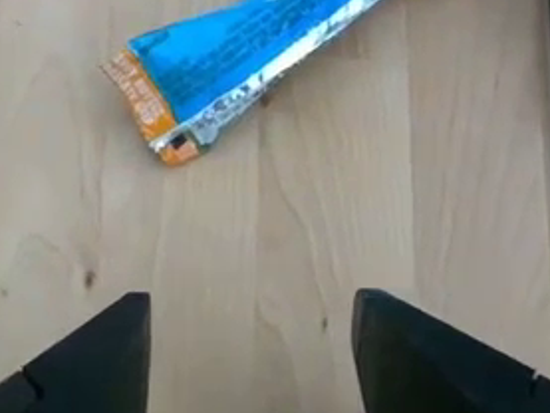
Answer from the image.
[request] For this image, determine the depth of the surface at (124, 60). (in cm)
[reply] approximately 17.6cm
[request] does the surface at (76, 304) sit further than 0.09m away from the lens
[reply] yes
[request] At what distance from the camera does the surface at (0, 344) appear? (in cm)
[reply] approximately 17.5cm
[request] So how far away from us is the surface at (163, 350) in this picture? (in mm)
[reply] approximately 185mm
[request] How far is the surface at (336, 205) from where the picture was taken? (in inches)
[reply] approximately 8.1in
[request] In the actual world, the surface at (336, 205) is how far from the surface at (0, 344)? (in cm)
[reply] approximately 10.9cm
